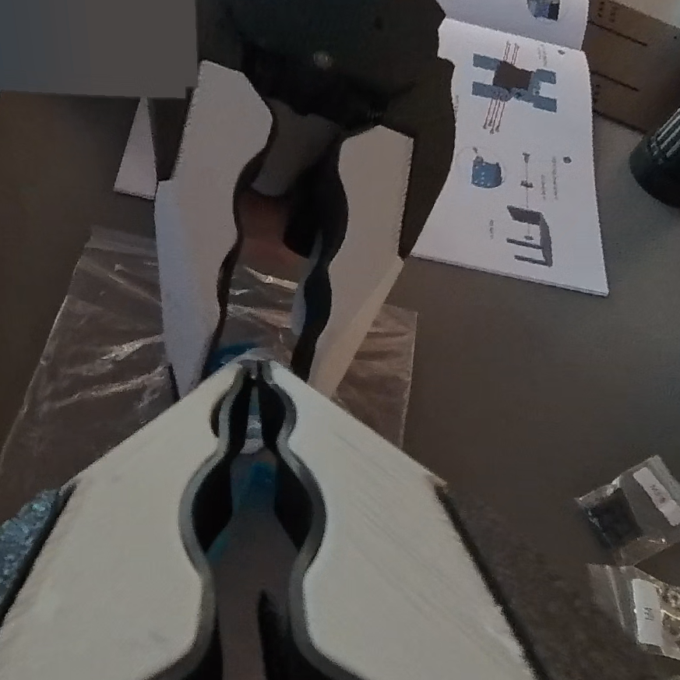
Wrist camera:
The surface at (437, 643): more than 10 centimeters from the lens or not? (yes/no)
No.
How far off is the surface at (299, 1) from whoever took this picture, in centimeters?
20.6 centimeters.
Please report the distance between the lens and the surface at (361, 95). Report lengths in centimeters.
21.1 centimeters.
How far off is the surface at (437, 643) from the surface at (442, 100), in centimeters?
18.7 centimeters.
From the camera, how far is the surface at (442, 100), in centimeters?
22.1 centimeters.
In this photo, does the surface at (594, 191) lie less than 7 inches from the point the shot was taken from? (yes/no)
No.
